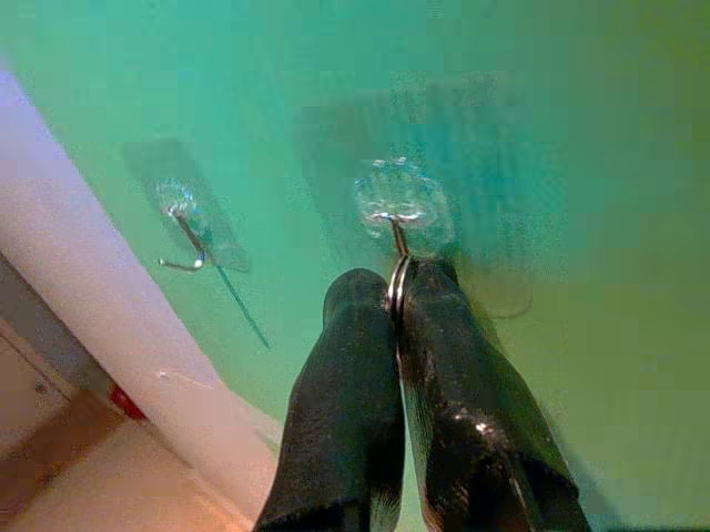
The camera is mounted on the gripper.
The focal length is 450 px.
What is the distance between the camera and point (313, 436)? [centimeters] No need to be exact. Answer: Close to 6 centimeters.
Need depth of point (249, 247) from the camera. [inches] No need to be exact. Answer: The camera is 6 inches from point (249, 247).
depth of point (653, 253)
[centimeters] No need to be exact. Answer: It's roughly 7 centimeters from the lens.
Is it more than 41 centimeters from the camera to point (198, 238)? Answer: no
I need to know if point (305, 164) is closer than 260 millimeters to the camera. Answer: yes
